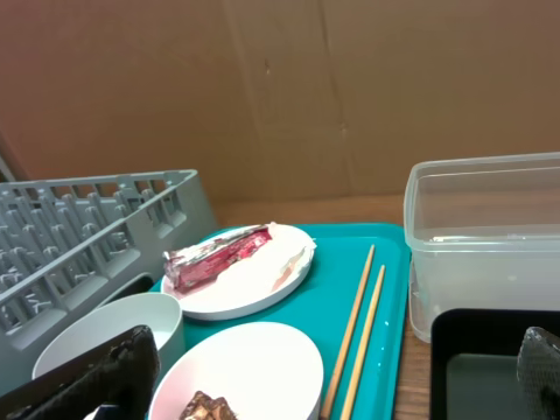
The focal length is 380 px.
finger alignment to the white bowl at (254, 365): left 70 mm, then down 183 mm
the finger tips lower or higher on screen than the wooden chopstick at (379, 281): lower
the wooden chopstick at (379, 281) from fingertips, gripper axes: right 45 mm, then down 172 mm, then forward 270 mm
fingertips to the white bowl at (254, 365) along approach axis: 163 mm
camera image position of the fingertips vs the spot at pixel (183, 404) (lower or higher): higher
